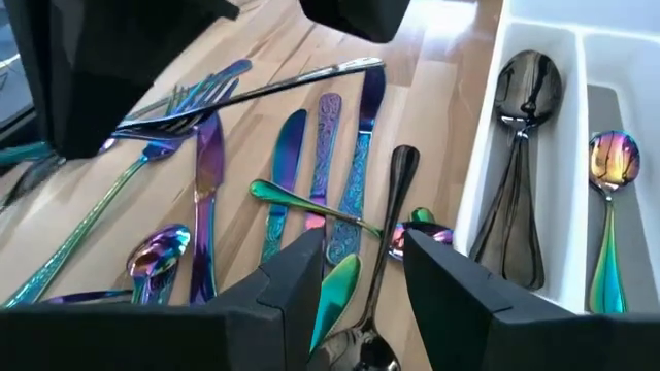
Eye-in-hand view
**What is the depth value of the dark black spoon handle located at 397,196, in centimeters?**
22cm

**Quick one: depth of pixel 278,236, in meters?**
0.20m

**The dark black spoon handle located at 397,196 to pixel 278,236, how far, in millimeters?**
81mm

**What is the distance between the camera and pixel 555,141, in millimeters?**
231mm

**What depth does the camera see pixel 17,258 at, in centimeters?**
20cm

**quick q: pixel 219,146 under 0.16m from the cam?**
Nope

